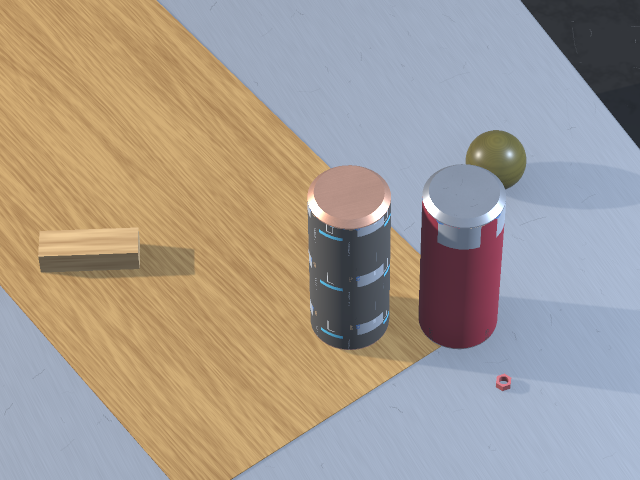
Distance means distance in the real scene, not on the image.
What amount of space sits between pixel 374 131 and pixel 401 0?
0.448 ft

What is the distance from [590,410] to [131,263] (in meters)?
0.330

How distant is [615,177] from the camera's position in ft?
5.425

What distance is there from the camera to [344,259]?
4.851 ft

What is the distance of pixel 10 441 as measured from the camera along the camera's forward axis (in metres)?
1.514

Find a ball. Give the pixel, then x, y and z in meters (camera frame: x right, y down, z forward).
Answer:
[498, 156], at (0.124, -0.058, 1.615)

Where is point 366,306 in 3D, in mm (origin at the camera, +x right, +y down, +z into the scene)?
(30, 43, 1519)

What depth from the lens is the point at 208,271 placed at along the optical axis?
5.255 feet

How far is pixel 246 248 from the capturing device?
1.615 m

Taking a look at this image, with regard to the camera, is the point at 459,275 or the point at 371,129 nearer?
the point at 459,275

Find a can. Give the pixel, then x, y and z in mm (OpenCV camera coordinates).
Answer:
[349, 256], at (19, 10, 1476)

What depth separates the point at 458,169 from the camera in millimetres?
1480

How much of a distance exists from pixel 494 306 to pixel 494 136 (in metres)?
0.145

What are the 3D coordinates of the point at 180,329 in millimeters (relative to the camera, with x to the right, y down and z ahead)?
(-94, 60, 1570)

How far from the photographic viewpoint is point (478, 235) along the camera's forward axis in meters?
1.462

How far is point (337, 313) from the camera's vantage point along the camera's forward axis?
4.998ft

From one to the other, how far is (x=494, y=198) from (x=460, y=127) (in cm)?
22.9

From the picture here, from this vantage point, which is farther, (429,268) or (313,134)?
(313,134)

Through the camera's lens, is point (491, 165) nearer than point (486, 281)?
No
